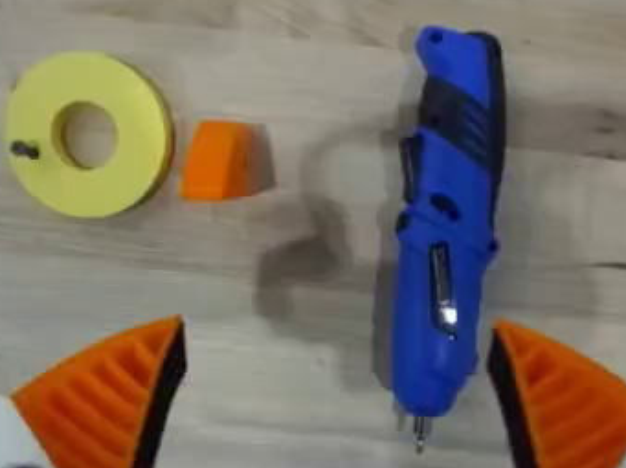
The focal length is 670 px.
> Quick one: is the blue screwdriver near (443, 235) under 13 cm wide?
Yes.
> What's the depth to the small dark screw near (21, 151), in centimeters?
Close to 36.2 cm.
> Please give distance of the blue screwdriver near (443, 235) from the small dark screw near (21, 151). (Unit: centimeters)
It comes to 23.0 cm.
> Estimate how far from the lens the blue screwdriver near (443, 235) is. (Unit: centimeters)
It's 34.8 cm away.
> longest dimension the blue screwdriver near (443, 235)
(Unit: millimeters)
I make the blue screwdriver near (443, 235) about 201 mm.
